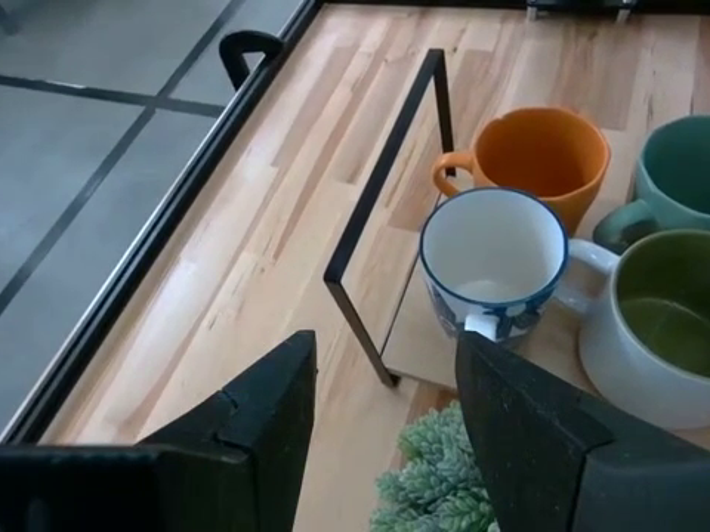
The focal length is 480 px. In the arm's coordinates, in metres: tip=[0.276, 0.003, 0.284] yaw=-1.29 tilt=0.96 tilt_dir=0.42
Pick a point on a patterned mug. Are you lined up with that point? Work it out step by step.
Patterned mug: pixel (491, 244)
Spot straight below the gripper: (437, 495)
Error right in the image: about 0.050 m
Error up in the image: about 0.138 m
Image right, in the arm's axes = (cos(yaw), sin(yaw)) = (cos(-1.29), sin(-1.29)) = (0.277, -0.961)
Image up, in the arm's axes = (-sin(yaw), cos(yaw)) = (0.961, 0.277)
Move = error right * image right + error up * image up = 0.050 * (0.277, -0.961) + 0.138 * (0.961, 0.277) = (0.146, -0.010) m
Goal = tip + move = (0.276, 0.003) + (0.146, -0.010) = (0.422, -0.007) m
Distance to move = sqrt(0.146^2 + (-0.010)^2) = 0.146 m
Lined up (within 0.02 m)? 0.146 >= 0.02, so no
